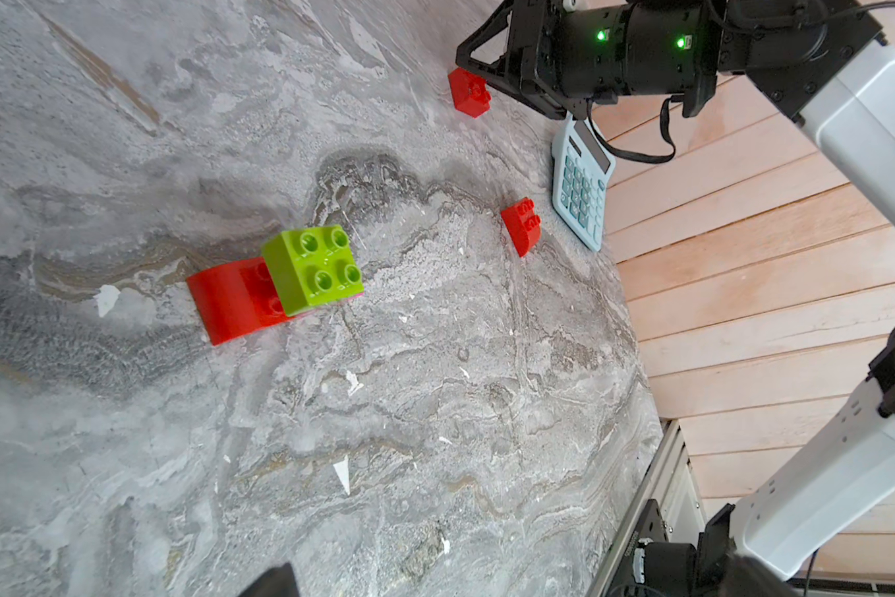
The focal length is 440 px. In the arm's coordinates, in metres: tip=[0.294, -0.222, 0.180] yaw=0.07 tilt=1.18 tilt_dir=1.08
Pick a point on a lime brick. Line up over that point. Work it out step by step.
Lime brick: at (313, 270)
Going straight down, the gripper lands at: (200, 565)
Gap right in the image ≈ -0.006 m (measured parallel to the ground, though from here the point appears right of the landing spot)
Gap up in the image ≈ 0.109 m
Image right, in the arm's axes = (cos(yaw), sin(yaw)) = (cos(0.07), sin(0.07)) = (0.998, 0.070)
Image up, in the arm's axes = (-sin(yaw), cos(yaw)) = (-0.070, 0.998)
Move = gap right × image right + gap up × image up = -0.006 × (0.998, 0.070) + 0.109 × (-0.070, 0.998) = (-0.014, 0.108) m
Target = tip + move = (0.294, -0.222) + (-0.014, 0.108) = (0.280, -0.114) m
Length of the move = √((-0.014)² + 0.108²) = 0.109 m
Lined up to begin with (within 0.02 m)? 0.109 ≥ 0.02, so no
